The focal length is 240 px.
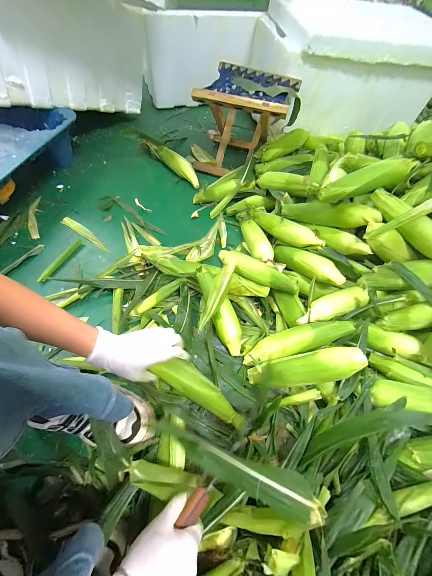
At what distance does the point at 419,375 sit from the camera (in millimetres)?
447

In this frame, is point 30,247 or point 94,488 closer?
point 94,488

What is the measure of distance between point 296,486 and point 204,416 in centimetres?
21.1

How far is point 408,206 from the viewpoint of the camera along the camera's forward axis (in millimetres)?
495

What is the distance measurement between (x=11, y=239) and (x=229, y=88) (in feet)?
2.607

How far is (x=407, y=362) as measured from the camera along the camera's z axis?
0.465 m

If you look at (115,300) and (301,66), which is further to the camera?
(301,66)

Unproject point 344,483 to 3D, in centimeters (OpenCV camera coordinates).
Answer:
(20.7, 31.6, 38.3)

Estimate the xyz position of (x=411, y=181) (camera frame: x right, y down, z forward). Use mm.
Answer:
(465, -254, 564)

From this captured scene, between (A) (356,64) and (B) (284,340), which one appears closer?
(B) (284,340)

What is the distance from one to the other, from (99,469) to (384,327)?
2.018ft

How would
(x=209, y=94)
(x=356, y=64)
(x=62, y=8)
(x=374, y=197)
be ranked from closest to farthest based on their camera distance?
1. (x=374, y=197)
2. (x=209, y=94)
3. (x=62, y=8)
4. (x=356, y=64)

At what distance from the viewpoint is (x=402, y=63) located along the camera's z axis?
0.858 m

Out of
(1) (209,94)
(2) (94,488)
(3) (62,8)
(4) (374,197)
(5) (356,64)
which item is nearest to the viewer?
(2) (94,488)

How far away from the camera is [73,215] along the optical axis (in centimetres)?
73.4

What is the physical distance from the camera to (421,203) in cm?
49.1

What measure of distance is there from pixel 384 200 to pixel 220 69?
24.61 inches

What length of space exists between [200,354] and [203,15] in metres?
1.162

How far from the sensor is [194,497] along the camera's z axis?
333mm

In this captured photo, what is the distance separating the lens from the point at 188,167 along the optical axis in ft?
2.603

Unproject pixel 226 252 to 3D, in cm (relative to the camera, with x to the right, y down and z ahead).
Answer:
(2.9, -9.8, 65.9)

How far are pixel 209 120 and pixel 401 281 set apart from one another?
101.6 cm

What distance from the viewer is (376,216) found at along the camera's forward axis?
1.741 ft
